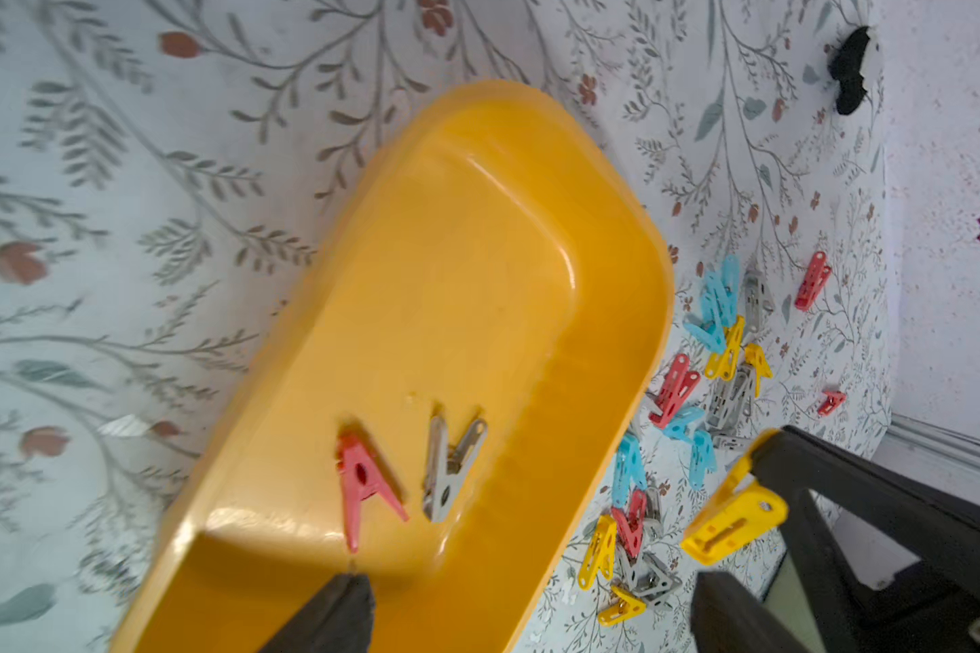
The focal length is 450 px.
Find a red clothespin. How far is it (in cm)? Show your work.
Location: (816, 273)
Edge pixels: (801, 310), (825, 256)
Span in pixels = sqrt((825 - 801)^2 + (310 - 256)^2) = 59 px
Real span ≈ 5.8 cm
Depth = focal length * real span / span in pixels = 450 * 5.8 / 59 = 44.2 cm
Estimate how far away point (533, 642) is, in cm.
34.9
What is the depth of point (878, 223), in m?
0.553
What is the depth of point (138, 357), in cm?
15.9
